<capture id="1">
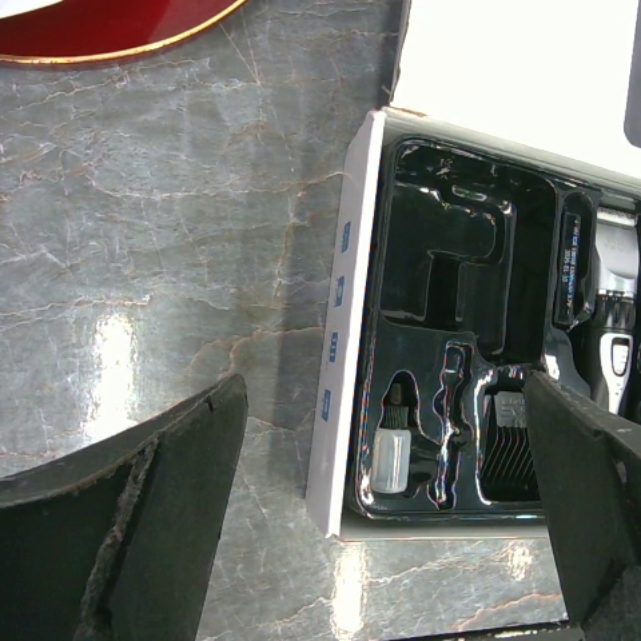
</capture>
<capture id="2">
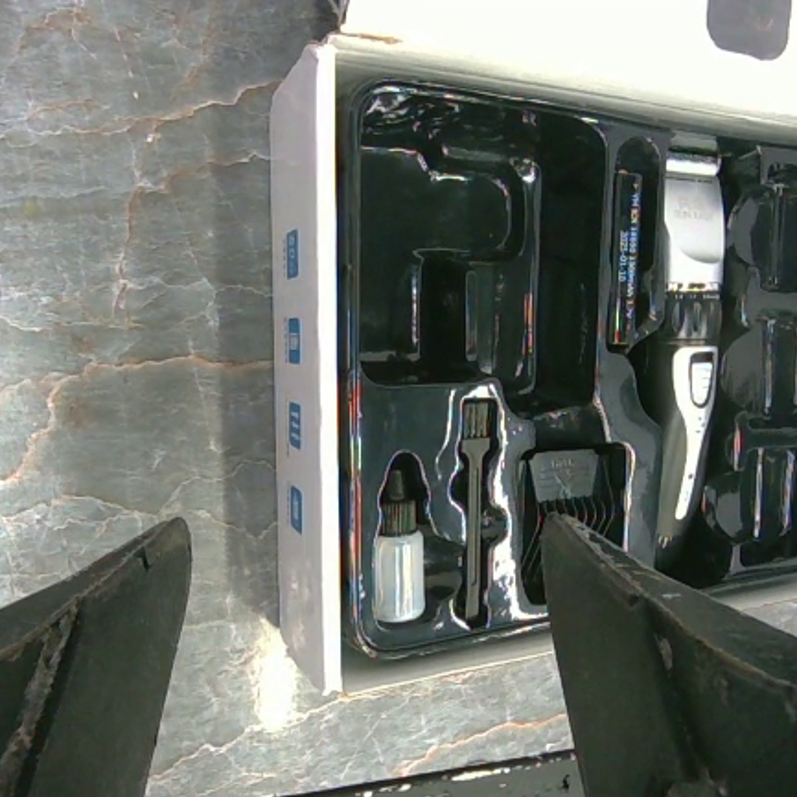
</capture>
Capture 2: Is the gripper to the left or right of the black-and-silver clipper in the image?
left

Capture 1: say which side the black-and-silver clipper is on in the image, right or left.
right

